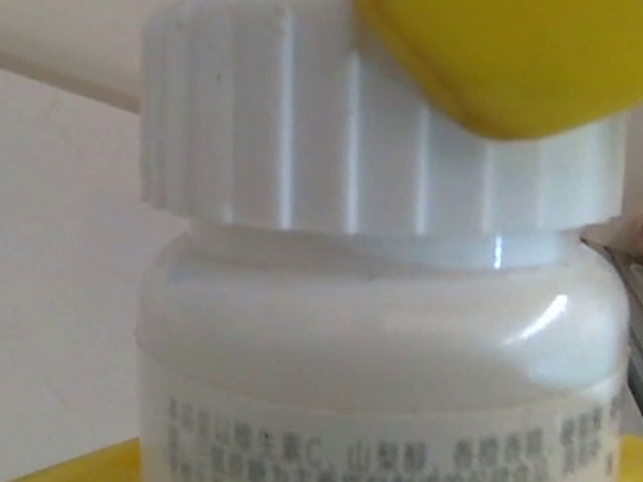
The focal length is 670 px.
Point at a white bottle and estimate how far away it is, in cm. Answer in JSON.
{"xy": [384, 326], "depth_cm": 4.8}
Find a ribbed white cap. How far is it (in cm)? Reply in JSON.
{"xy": [282, 119], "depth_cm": 4.6}
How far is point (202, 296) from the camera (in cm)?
5.3
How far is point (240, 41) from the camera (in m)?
0.046
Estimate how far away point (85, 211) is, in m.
0.449
